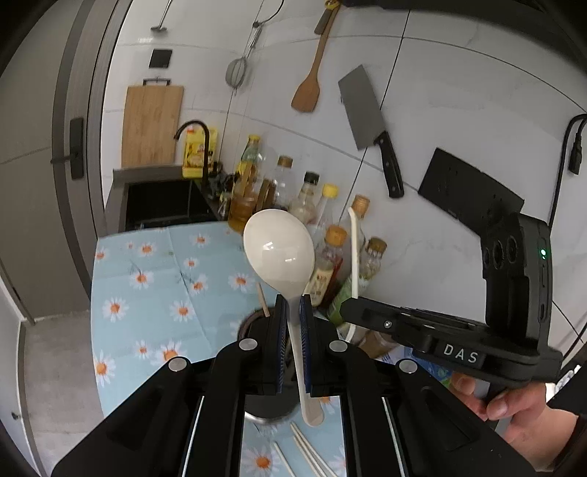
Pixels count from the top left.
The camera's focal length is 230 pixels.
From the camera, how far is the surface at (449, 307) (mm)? roughly 317 mm
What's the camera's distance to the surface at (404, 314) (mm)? roughly 137 mm
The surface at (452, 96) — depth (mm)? roughly 244 mm
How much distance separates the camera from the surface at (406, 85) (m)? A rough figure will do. roughly 0.30 m
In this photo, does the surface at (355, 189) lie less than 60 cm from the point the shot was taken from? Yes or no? yes
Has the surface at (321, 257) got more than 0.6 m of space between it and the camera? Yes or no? no
